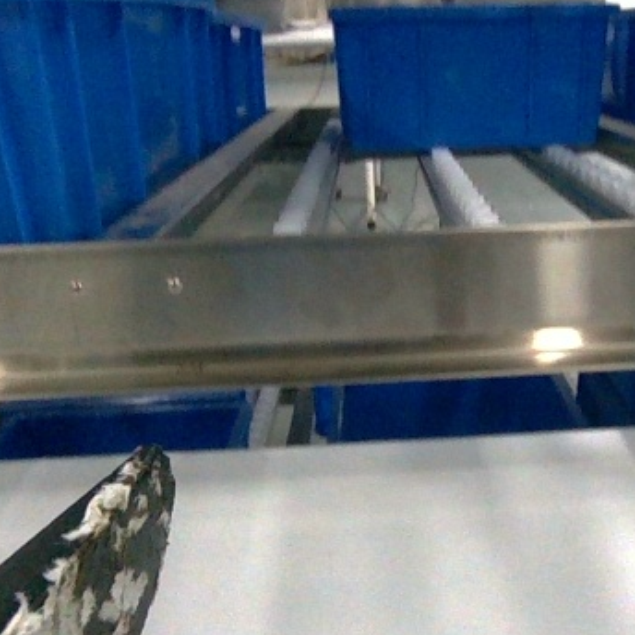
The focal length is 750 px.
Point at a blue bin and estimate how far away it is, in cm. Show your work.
Position in the image: (460, 78)
Edge pixels: (340, 81), (600, 75)
Size in pixels = √((600 - 340)² + (81 - 75)²) = 260 px
True size ≈ 30.7 cm
Distance from the camera = focal length · true size / size in pixels = 750 · 30.7 / 260 = 88.6 cm
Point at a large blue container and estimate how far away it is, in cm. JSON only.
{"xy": [95, 87], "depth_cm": 46.6}
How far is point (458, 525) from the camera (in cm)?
47.4
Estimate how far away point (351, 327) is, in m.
0.46
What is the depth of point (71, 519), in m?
0.08
